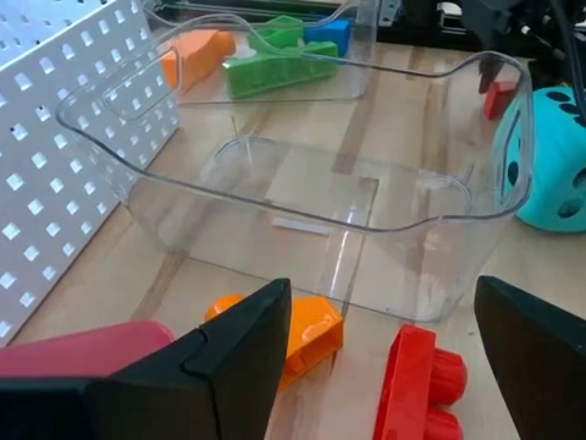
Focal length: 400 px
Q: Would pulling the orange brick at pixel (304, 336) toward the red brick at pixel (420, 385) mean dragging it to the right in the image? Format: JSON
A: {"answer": "yes"}
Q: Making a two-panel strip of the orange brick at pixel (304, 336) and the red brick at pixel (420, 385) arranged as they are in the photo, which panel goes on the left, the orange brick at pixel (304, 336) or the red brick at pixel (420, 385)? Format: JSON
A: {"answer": "the orange brick"}
